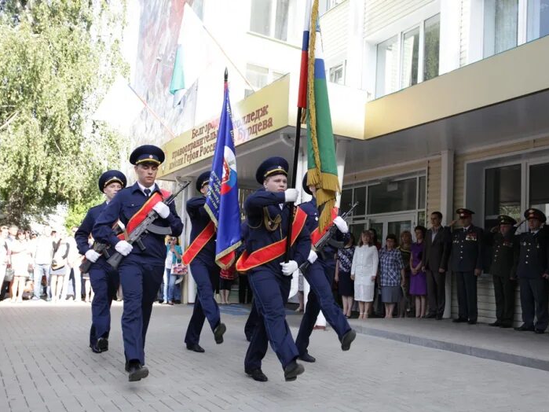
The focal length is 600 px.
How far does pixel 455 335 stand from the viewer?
28.8 feet

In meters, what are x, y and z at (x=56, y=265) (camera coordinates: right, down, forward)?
(-5.28, 1.44, 14.61)

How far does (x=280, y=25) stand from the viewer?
62.0ft

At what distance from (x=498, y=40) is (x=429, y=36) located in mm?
1858

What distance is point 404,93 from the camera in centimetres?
905

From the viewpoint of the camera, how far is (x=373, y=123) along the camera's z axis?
973 cm

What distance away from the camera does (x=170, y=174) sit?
15.3 m

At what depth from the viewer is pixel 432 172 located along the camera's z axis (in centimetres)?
1223

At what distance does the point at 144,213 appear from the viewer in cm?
553

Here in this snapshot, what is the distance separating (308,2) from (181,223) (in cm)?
251

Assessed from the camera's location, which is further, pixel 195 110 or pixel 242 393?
pixel 195 110

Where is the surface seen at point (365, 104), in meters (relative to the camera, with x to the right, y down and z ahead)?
(1.49, -1.66, 9.87)

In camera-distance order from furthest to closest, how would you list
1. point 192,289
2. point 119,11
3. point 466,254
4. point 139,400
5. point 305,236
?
point 119,11 → point 192,289 → point 466,254 → point 305,236 → point 139,400

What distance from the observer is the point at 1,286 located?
14223mm

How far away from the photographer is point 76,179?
20.0m

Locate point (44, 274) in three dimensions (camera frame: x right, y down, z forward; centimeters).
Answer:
(-605, 181, 1582)

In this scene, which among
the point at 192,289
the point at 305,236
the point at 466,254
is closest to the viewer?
the point at 305,236

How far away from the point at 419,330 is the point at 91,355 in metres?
5.04

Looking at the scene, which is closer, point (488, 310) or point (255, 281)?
point (255, 281)

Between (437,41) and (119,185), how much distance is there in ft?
26.4

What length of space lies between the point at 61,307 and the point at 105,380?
335 inches

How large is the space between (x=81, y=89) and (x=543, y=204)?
1516 cm

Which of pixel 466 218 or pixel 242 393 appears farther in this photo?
pixel 466 218
